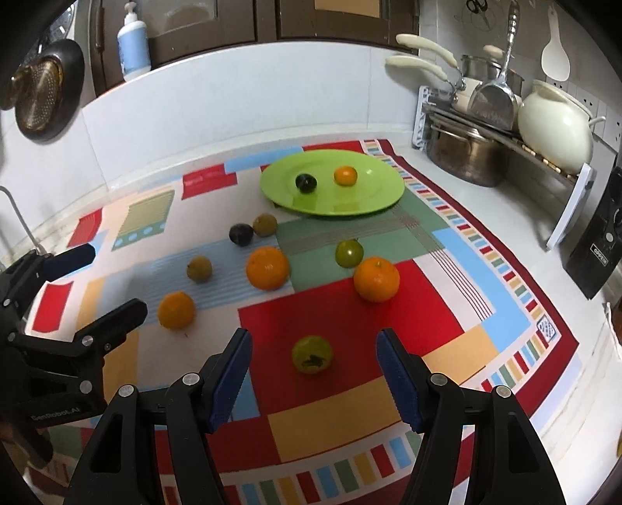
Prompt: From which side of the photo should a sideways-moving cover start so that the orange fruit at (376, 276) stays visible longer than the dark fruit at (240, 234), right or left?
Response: Left.

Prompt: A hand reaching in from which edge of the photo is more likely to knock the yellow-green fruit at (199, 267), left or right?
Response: Left.

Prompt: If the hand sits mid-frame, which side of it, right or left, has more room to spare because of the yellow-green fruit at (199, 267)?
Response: Right.

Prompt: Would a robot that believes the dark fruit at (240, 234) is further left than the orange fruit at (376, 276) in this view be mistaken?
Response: No.

